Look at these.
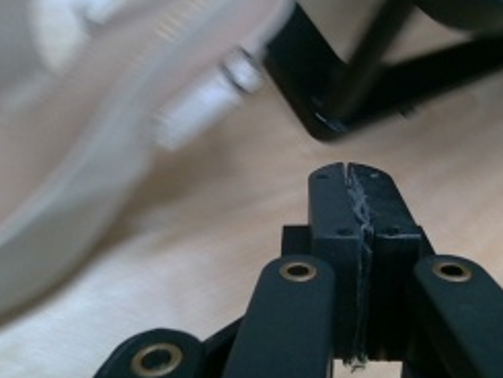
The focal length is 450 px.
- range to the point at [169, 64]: 14.3 cm
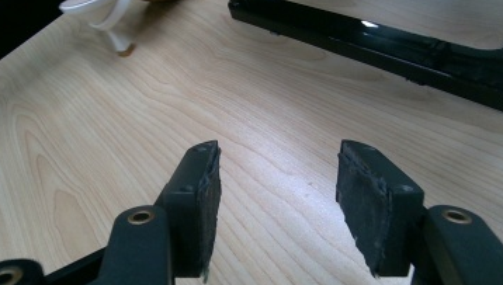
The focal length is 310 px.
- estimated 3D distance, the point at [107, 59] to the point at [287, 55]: 21.3 cm
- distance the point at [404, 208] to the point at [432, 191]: 10.7 cm
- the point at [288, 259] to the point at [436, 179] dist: 9.0 cm
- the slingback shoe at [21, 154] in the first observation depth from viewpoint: 19.1 cm
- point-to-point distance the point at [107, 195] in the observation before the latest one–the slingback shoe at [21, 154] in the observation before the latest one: 5.1 cm
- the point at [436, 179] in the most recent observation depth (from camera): 16.1 cm
